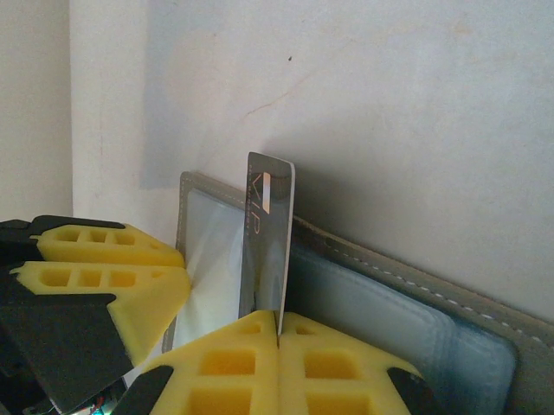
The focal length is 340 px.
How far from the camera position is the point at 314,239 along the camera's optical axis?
9.9cm

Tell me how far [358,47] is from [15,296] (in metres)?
0.13

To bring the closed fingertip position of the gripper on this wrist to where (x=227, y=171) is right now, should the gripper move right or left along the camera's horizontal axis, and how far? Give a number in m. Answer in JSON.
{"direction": "left", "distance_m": 0.021}

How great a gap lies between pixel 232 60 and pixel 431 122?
0.09 metres

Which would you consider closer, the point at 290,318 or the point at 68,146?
the point at 290,318

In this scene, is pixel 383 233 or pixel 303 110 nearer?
pixel 383 233

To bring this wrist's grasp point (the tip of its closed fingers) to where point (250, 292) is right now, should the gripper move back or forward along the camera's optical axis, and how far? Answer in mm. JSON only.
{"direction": "forward", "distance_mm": 18}

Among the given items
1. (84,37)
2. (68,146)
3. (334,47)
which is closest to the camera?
(334,47)

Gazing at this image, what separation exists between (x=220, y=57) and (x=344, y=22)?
0.225 feet

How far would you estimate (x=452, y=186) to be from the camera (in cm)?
7.0

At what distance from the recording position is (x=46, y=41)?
48.2 cm

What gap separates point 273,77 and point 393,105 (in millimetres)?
50

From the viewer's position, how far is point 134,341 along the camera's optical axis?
132mm

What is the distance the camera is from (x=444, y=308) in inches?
2.78

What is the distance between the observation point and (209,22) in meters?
0.15

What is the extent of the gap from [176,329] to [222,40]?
151 mm

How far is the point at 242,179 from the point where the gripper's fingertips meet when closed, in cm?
6.1

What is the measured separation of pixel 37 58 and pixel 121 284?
0.51 meters

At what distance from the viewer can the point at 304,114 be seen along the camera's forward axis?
0.10 metres

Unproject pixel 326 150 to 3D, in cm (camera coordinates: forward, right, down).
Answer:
(9.7, 1.5, -1.6)

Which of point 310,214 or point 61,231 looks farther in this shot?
point 61,231

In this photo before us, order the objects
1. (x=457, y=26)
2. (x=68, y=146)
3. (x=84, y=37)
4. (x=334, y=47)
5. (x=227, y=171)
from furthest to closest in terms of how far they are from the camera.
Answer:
(x=68, y=146) > (x=84, y=37) > (x=227, y=171) > (x=334, y=47) > (x=457, y=26)

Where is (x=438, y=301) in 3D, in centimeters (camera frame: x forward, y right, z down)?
(7.1, 3.4, 2.0)

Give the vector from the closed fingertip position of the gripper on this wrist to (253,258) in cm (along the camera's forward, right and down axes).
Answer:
(1.6, -0.9, -1.7)

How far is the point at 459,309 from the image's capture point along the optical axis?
68 mm

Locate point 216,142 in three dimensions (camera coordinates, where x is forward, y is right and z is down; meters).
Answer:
(0.148, -0.025, -0.028)

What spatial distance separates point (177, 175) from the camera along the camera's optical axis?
7.27 inches
